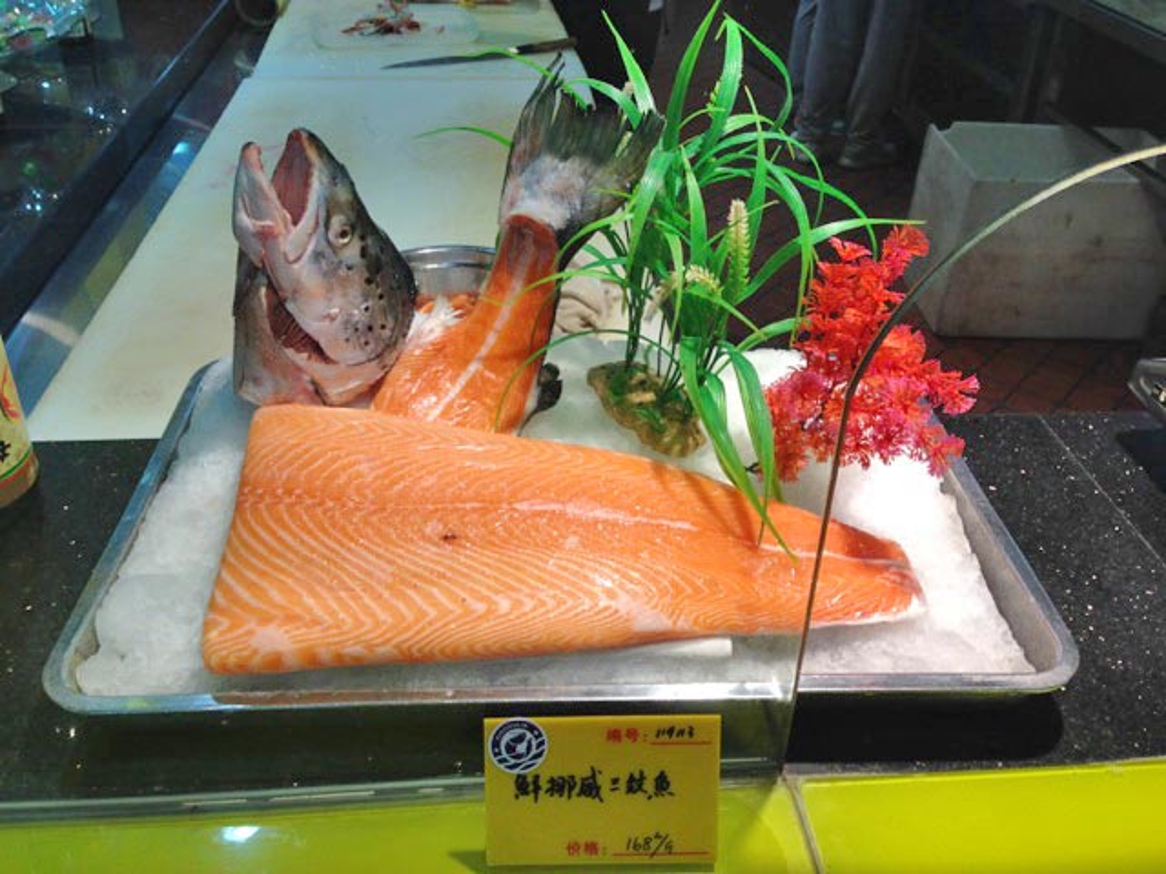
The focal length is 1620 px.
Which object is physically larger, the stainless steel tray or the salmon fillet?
the stainless steel tray
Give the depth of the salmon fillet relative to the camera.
100.1 centimetres
